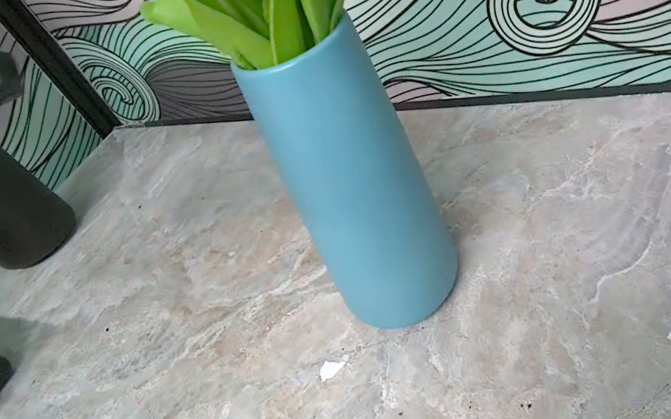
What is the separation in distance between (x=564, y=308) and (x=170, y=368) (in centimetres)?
34.4

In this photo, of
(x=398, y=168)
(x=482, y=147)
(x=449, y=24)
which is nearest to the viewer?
(x=398, y=168)

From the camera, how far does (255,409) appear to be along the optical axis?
0.399 metres

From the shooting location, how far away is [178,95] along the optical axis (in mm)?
810

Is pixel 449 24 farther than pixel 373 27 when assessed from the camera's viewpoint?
No

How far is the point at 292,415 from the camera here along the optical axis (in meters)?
0.383

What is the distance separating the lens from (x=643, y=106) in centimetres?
44.2

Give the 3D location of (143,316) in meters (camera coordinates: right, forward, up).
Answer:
(-0.187, 0.528, -0.100)

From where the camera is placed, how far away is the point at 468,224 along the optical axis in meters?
0.435

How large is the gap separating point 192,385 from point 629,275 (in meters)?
0.369

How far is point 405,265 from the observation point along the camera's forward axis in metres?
0.332

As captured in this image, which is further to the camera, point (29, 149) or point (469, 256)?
point (29, 149)

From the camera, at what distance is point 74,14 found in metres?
0.774

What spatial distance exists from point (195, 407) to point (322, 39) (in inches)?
12.11

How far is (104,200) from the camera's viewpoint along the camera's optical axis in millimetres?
724

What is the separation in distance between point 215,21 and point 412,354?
25.6cm

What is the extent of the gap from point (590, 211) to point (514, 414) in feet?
0.587

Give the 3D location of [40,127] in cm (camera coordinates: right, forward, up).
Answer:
(-44.7, 83.9, 11.9)

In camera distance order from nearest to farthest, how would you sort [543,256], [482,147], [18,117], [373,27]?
[543,256] → [482,147] → [373,27] → [18,117]

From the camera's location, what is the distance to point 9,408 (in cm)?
51.2

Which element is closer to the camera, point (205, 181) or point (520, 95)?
point (520, 95)

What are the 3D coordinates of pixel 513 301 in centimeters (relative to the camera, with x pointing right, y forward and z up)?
(14.2, 36.7, -6.8)

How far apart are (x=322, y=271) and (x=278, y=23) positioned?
26.5 centimetres
